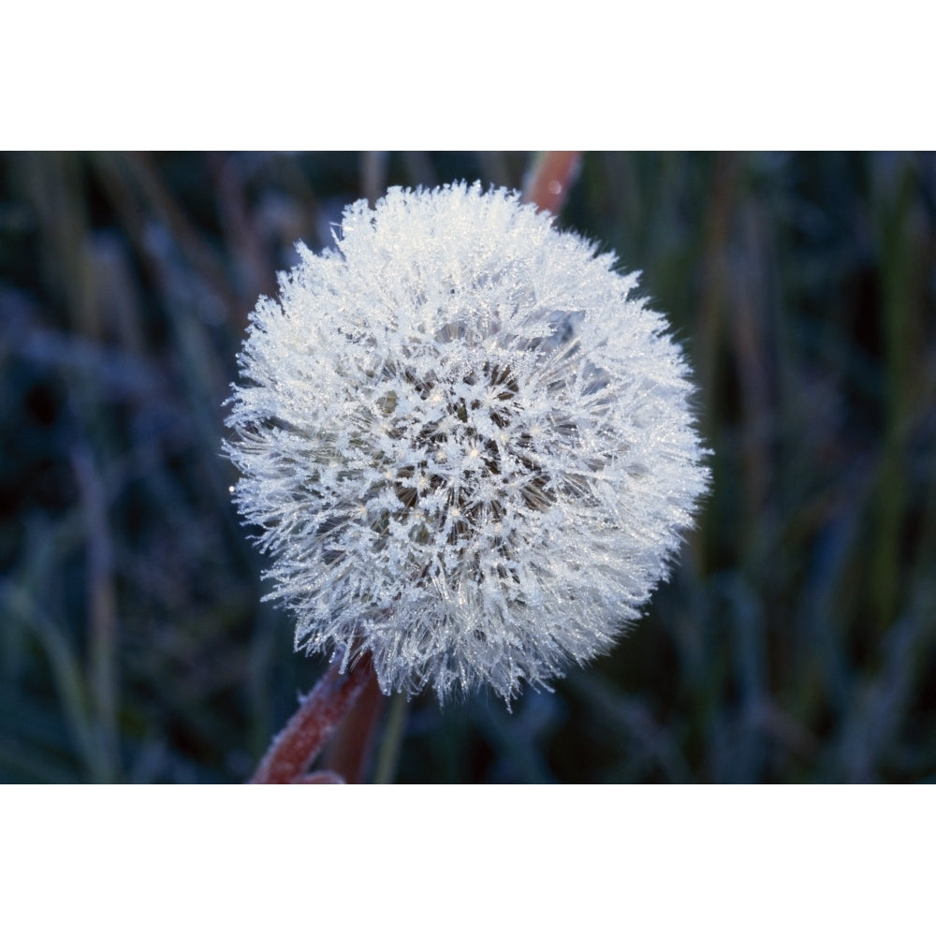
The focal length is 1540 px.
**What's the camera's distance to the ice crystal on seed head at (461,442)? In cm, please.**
Close to 13.2 centimeters.

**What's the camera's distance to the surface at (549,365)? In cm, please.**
Close to 13.6 centimeters.

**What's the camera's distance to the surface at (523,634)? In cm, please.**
Close to 13.0 centimeters.

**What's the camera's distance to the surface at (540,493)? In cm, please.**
Close to 13.4 centimeters.

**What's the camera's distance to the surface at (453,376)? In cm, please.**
Close to 13.3 centimeters.

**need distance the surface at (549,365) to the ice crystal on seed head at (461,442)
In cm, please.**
I'd say 1.1 centimeters.

